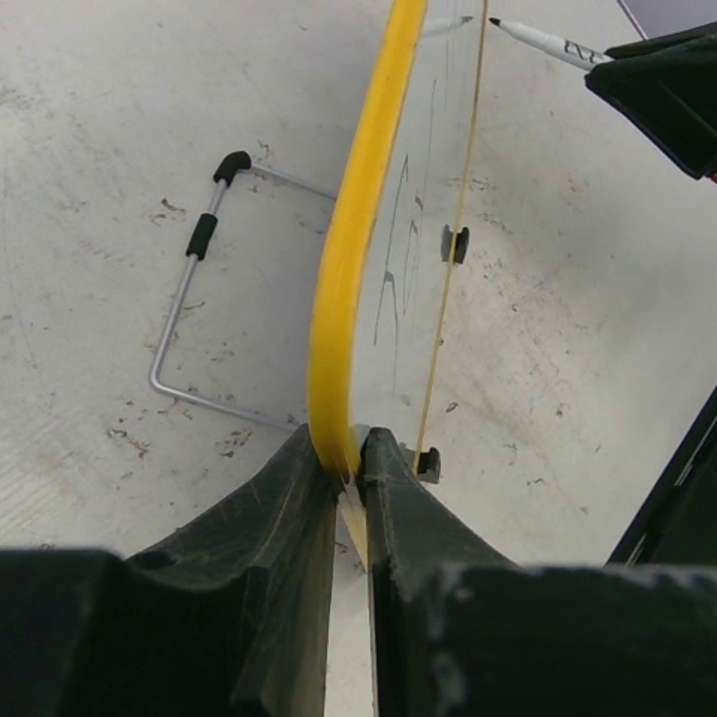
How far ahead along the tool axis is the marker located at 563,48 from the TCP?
10.7 inches
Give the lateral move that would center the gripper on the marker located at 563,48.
4.2 inches to the right
